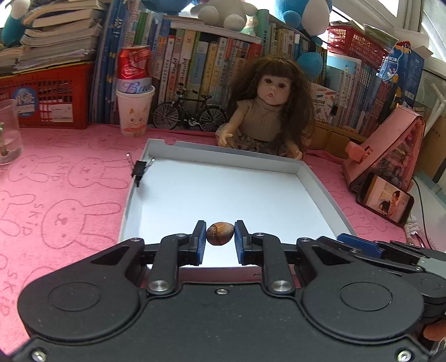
### Does the small brown nut at (219, 233) fall at a range of less than 30 cm from the camera? True or false?
true

### I'd like the distance from the camera to the spot at pixel (338, 168). [cm] Digits only.
51.7

### Compute the norm of the vector from the red can at (134, 64) to the phone at (384, 201). [cm] Digits only.
58.6

### Give the depth of the doll at (267, 111) relative to the camera. [cm] Digits only.
39.9

### Quick one: depth of the shallow white box lid at (223, 195) (cm)? Digits only.
30.7

